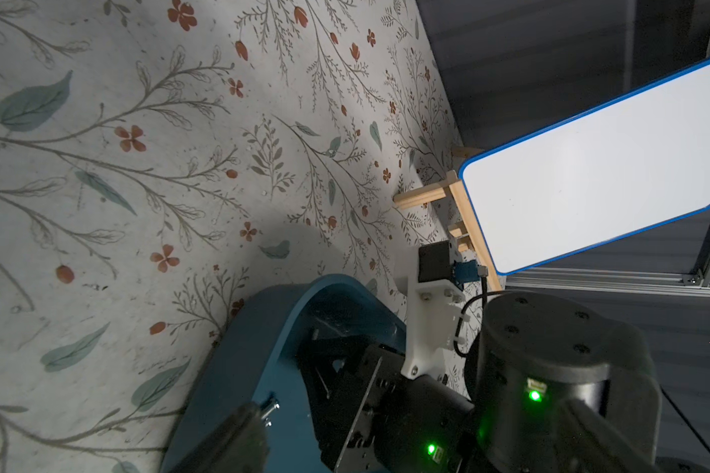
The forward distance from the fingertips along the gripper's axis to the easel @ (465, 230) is 13.1 in.
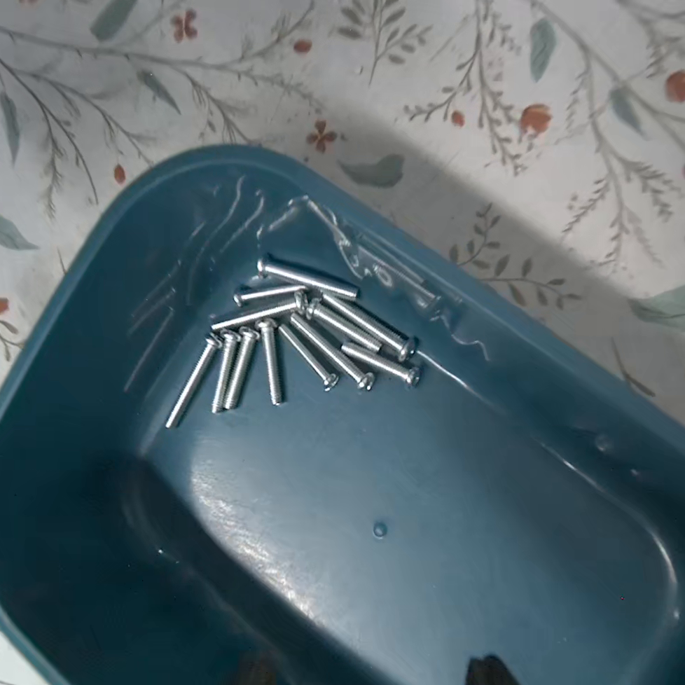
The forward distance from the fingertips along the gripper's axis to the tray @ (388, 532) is 3.6 in.
